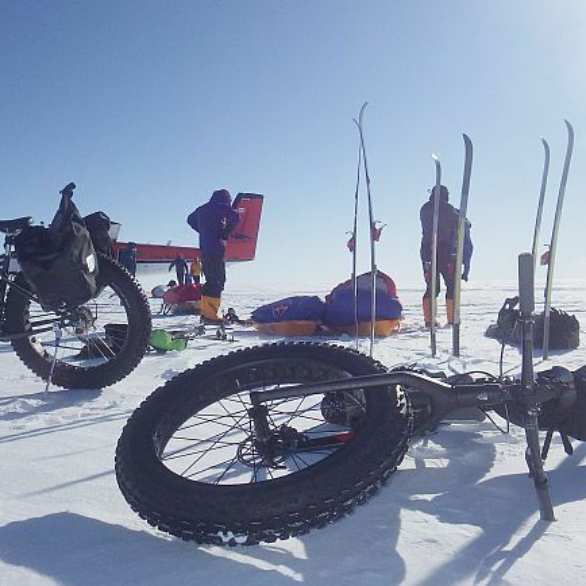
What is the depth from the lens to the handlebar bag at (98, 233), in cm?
396.9
